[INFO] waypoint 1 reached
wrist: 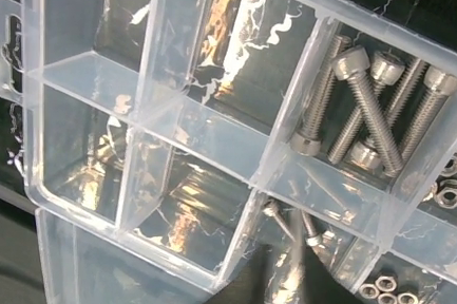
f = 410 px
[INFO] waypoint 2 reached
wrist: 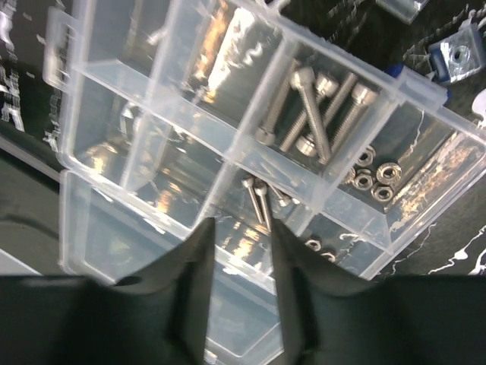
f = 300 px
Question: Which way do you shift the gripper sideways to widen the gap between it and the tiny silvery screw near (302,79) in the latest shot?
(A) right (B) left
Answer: B

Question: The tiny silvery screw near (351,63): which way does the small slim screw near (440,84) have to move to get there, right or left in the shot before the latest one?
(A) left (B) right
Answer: A

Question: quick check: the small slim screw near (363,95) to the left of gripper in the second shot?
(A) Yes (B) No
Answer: B

